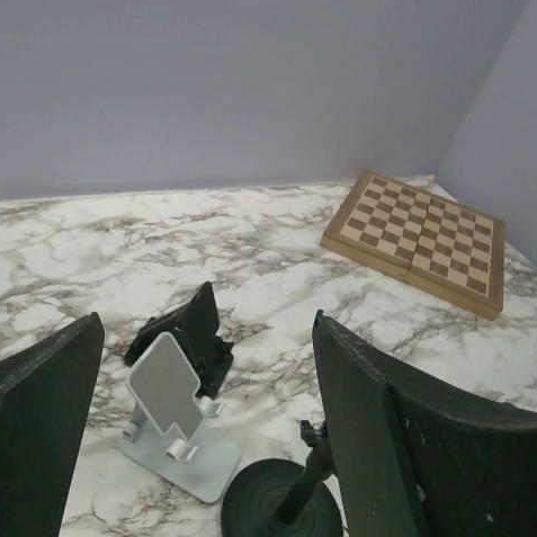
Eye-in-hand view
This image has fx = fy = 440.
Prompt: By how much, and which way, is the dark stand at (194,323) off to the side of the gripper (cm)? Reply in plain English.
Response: My estimate is 2.5 centimeters to the left.

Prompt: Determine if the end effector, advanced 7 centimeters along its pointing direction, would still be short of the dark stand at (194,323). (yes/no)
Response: Yes

